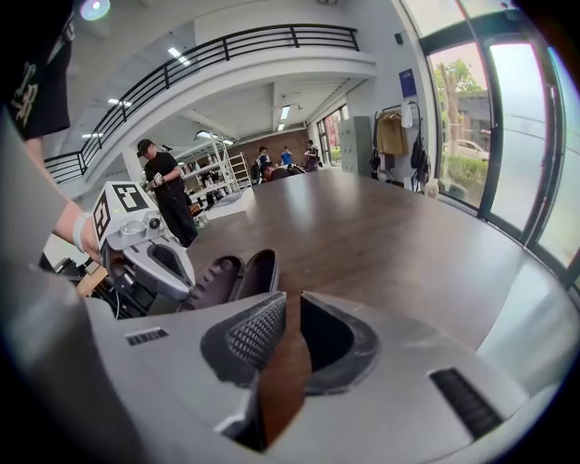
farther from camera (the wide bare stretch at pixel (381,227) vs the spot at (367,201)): spot at (367,201)
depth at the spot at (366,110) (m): 2.4
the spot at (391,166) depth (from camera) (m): 2.2
